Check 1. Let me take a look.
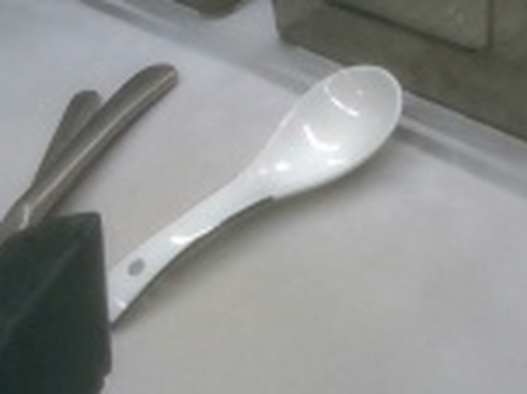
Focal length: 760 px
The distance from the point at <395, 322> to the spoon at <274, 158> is 8.1 cm.
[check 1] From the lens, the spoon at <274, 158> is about 27.7 cm away.
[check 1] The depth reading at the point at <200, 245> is 25.4 cm.
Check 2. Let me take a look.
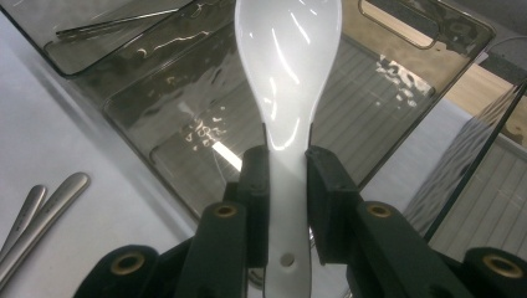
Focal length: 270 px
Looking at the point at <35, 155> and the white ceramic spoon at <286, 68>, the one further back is the point at <35, 155>.
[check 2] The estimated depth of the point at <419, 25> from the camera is 25.2 cm.
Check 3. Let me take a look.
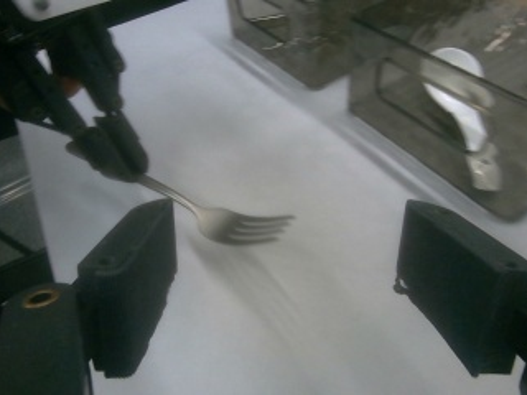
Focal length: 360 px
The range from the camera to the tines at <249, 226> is 23.5 cm.
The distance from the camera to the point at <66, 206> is 26.4 cm.
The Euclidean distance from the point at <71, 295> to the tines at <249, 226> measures 17.4 cm.
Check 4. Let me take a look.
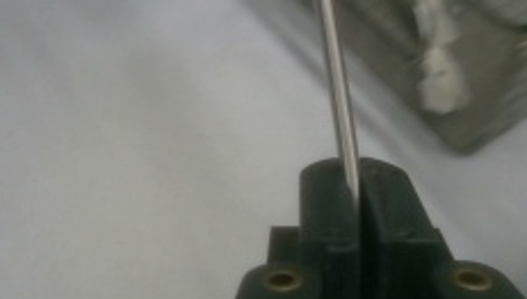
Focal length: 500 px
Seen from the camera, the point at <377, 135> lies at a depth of 22.7 cm.
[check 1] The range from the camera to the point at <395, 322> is 22.6 cm.
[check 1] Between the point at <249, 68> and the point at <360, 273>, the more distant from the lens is the point at <249, 68>.
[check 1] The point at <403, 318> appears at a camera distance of 22.7 cm.
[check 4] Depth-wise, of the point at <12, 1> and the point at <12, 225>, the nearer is the point at <12, 225>.
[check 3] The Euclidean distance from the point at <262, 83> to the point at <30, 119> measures 20.7 cm.
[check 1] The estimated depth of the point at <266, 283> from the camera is 24.5 cm.
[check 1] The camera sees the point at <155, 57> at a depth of 35.7 cm.
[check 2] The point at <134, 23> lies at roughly 31.2 cm from the camera.
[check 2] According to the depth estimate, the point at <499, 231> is 22.0 cm from the camera.
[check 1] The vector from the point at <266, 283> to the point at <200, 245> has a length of 2.6 cm.
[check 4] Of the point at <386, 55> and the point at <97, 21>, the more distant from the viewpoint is the point at <97, 21>.
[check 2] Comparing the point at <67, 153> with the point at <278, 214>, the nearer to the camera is the point at <278, 214>.
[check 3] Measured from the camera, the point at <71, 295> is 6.3 cm away.
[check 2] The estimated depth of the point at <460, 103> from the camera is 27.4 cm.
